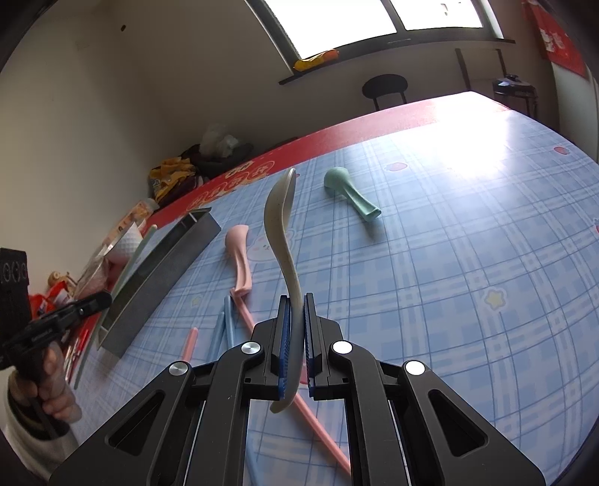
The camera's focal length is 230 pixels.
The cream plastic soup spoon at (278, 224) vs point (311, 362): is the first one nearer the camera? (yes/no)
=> No
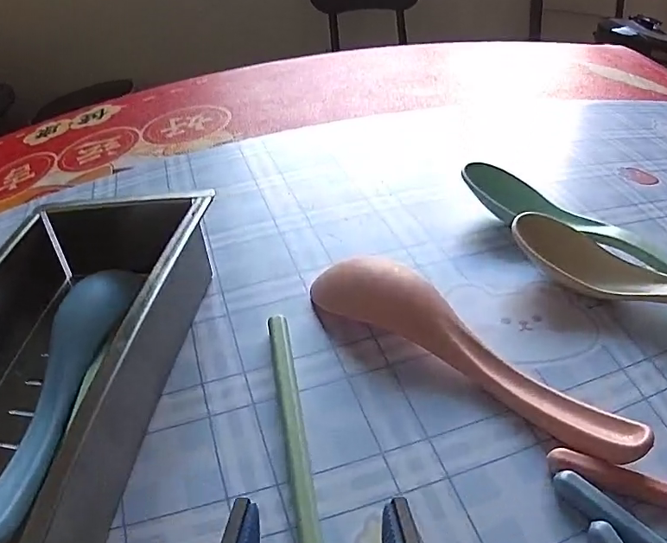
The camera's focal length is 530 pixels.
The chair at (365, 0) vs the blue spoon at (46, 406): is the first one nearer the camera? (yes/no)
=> No
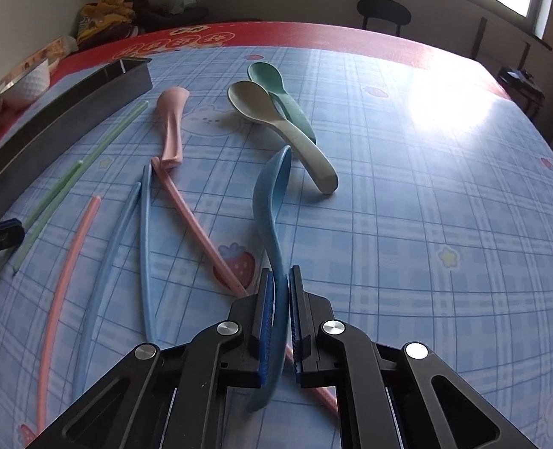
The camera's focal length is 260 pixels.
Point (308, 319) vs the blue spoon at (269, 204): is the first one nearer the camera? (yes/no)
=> Yes
